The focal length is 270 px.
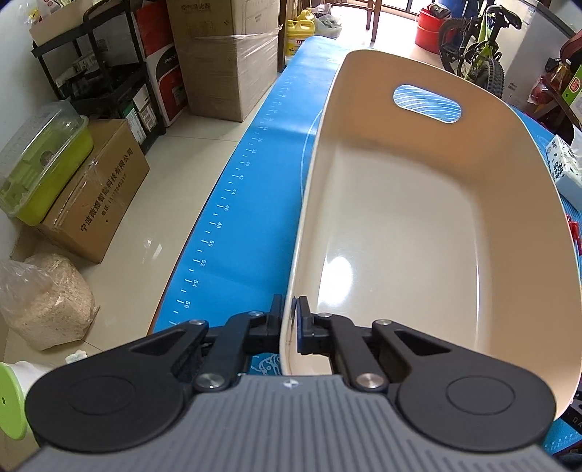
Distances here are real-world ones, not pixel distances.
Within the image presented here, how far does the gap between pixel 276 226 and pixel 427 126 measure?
0.20m

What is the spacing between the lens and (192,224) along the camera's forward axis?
2.487 feet

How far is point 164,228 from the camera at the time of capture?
744 mm

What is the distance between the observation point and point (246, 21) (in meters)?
0.65

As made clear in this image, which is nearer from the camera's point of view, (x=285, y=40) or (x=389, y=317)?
(x=389, y=317)

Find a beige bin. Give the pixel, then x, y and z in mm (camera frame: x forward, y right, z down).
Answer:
[418, 232], at (248, 126, -6)

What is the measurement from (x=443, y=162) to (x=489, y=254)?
12.3 centimetres

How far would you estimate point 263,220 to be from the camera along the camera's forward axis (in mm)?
249

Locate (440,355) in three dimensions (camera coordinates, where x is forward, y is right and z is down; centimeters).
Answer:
(6.4, 4.3, 3.3)

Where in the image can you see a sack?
(44, 301)

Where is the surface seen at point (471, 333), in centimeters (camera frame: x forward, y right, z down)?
(20.2, 16.9, 8.9)

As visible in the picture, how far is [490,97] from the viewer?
200mm

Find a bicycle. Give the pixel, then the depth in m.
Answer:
(477,47), 0.638 m

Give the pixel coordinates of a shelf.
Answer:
(109, 69)

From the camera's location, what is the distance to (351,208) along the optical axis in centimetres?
25.6

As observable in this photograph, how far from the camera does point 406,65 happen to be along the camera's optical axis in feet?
0.69

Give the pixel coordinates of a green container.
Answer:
[40,163]

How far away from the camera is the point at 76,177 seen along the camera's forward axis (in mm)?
544

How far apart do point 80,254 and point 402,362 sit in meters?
0.87

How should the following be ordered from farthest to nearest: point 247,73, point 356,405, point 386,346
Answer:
1. point 247,73
2. point 386,346
3. point 356,405

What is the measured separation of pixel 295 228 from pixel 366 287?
8.2 cm

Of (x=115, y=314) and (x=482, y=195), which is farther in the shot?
(x=115, y=314)
